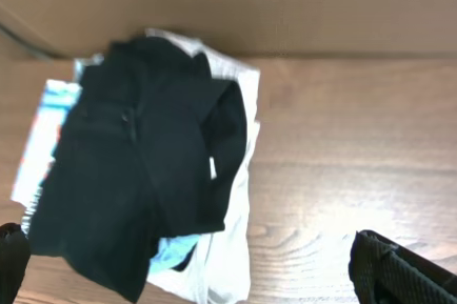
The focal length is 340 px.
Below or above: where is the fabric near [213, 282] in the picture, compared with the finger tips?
below
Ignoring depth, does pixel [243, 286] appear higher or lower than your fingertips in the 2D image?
lower
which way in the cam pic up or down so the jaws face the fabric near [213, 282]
down
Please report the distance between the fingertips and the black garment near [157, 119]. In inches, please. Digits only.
9.1
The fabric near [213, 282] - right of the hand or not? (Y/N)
Y
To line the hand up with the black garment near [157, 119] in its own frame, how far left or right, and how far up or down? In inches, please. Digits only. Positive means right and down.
-1.2, 2.7
